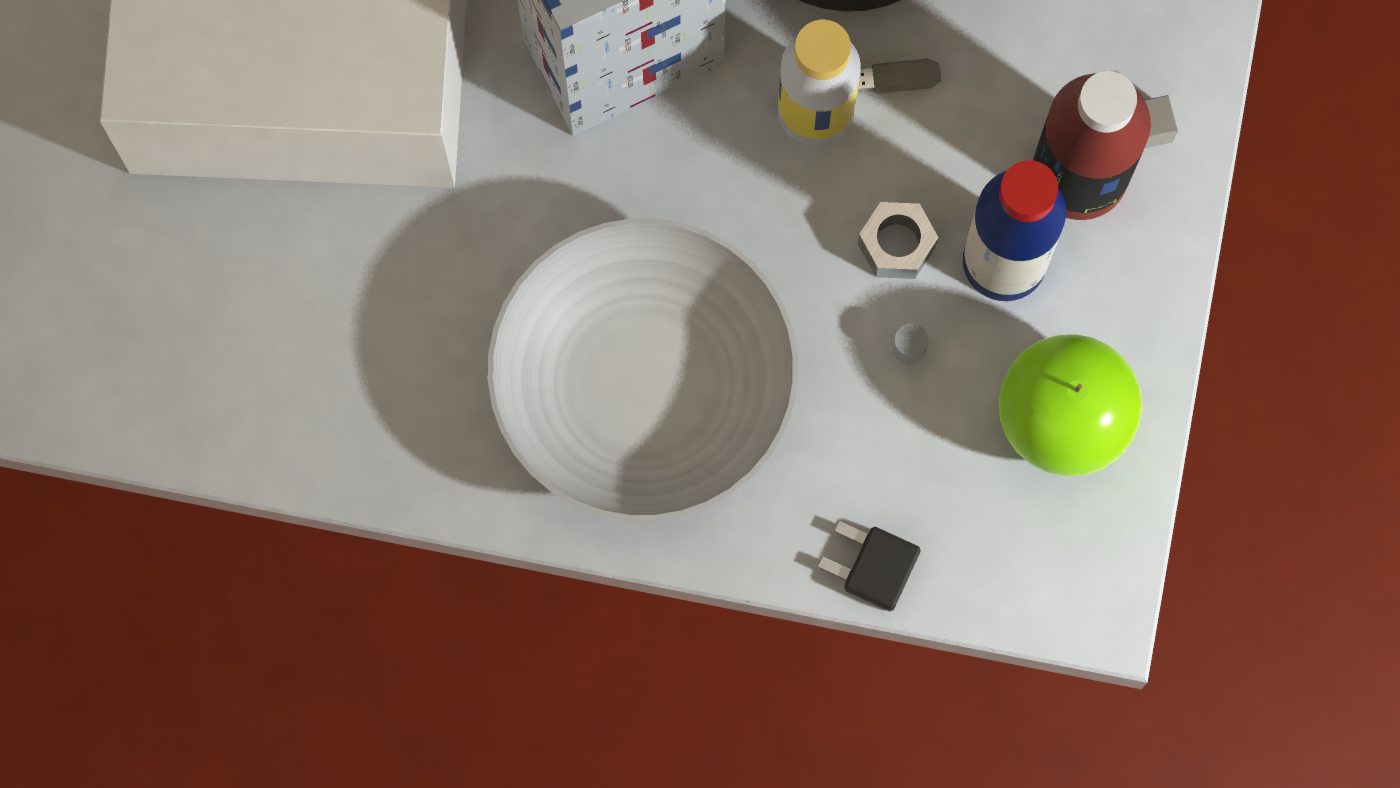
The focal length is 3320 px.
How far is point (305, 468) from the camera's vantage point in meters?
1.85

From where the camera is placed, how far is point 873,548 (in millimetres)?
1827

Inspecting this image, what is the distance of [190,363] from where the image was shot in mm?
1864

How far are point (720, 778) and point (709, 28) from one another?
998mm

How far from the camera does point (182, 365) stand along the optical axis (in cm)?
186.4

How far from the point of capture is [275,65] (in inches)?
70.83

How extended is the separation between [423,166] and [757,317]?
204 millimetres

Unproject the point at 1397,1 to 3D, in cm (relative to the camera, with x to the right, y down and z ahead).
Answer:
(59.6, -33.6, 283.6)

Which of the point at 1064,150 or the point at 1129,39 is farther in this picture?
the point at 1129,39

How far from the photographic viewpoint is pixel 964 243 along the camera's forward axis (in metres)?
1.88

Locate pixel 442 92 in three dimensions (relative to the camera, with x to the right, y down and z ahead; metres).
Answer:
(-0.139, -0.163, 1.796)

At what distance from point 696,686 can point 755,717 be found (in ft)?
0.18

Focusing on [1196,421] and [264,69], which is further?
[1196,421]

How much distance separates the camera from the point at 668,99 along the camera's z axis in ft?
6.23

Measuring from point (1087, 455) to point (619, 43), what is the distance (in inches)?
13.25

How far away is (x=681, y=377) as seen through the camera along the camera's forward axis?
1858 millimetres

